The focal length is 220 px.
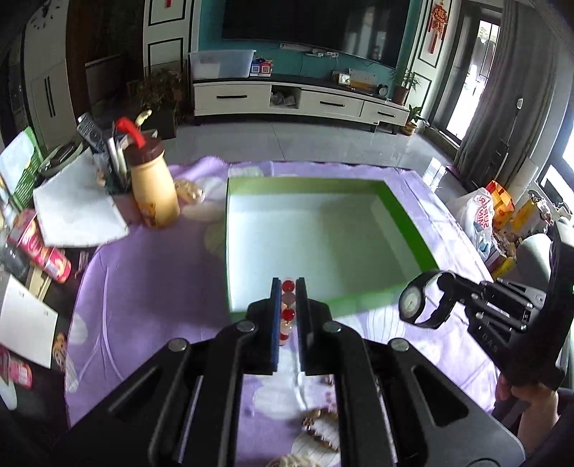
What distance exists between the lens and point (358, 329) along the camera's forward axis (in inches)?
10.22

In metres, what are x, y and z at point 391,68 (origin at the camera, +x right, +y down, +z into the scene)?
(1.073, -1.635, 1.640)

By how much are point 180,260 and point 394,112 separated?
2.265 metres

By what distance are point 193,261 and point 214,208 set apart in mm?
113

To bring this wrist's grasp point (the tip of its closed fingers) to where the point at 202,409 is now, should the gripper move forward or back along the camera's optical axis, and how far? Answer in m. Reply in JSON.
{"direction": "back", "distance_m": 0.094}

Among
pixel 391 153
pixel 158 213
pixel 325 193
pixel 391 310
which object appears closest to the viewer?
pixel 391 310

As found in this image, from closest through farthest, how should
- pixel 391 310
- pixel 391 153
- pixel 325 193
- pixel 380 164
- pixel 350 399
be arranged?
pixel 350 399
pixel 391 310
pixel 325 193
pixel 380 164
pixel 391 153

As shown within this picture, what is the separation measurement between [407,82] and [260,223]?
2478 millimetres

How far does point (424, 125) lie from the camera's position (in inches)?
88.77

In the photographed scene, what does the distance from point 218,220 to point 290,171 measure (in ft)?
0.667

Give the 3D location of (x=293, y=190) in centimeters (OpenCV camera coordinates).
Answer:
(1.0, -6.1, 35.6)

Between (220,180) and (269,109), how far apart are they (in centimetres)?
145.1

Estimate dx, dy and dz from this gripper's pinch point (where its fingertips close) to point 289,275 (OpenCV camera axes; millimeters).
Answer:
(3, 31, 171)

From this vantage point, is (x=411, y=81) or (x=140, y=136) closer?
(x=140, y=136)

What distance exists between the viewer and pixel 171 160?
1224 millimetres

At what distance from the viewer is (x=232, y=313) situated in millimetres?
190

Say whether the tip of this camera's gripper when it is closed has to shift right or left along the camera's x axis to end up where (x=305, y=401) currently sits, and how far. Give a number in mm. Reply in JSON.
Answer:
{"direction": "right", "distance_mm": 21}

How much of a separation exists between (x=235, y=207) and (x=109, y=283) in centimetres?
24.5

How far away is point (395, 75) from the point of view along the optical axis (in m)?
1.711

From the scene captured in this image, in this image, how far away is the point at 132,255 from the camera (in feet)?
0.923

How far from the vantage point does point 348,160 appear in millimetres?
1470

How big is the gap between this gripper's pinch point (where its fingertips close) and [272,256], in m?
0.190

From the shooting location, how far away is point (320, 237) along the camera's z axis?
1.169ft

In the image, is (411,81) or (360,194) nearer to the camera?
(360,194)

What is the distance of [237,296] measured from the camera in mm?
270

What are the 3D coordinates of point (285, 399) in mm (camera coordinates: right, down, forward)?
(-2, 191, 192)
